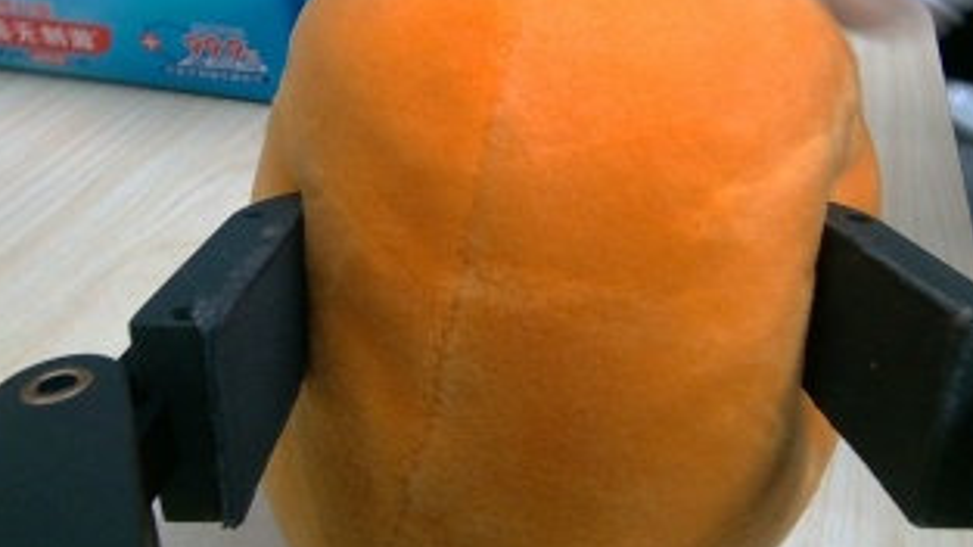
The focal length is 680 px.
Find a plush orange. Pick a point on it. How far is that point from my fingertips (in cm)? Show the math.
Where the fingertips would meet: pixel (542, 234), depth ~ 11.4 cm
Plush orange: pixel (570, 147), depth ~ 7.2 cm
Forward = object depth - fingertip depth = 7.2 - 11.4 = -4.2 cm
Right of the fingertips ~ -0.1 cm
Down from the fingertips ~ -1.2 cm
Total distance = sqrt(forward**2 + right**2 + down**2) = sqrt((-4.2)**2 + (-0.1)**2 + (-1.2)**2) = 4.4 cm
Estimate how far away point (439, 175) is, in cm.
7.4
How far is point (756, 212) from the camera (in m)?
0.07
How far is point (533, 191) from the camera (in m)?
0.07
